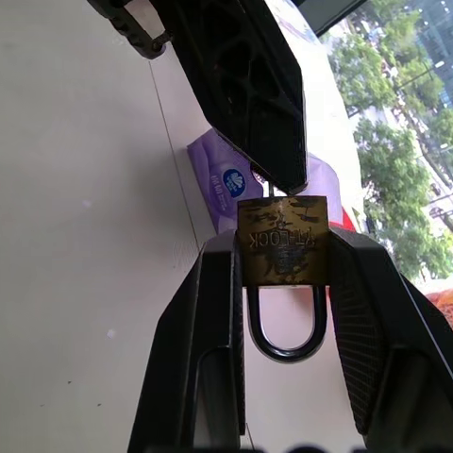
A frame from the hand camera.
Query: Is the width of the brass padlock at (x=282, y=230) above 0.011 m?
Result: Yes.
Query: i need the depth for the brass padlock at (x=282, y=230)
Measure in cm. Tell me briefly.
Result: The brass padlock at (x=282, y=230) is at a depth of 9.6 cm.
